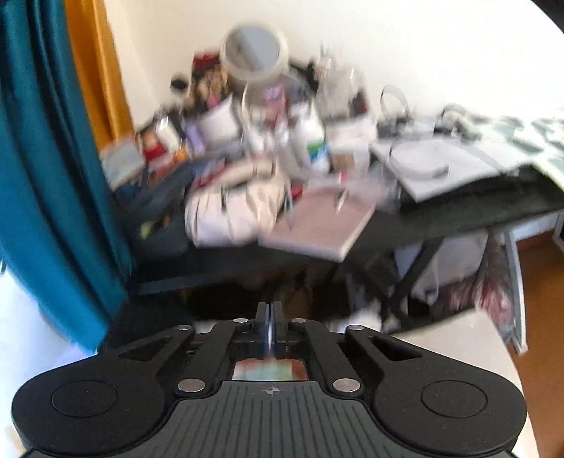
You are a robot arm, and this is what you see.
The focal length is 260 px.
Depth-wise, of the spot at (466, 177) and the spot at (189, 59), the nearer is the spot at (466, 177).
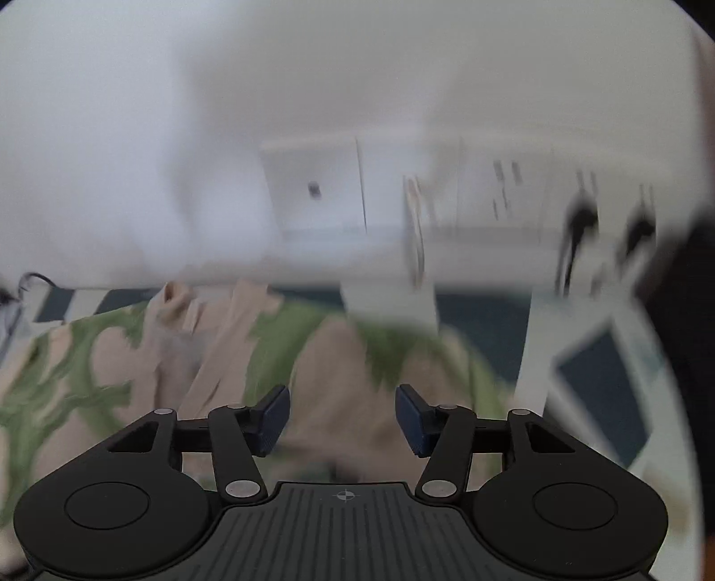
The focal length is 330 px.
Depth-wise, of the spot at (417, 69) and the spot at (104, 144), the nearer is the spot at (417, 69).
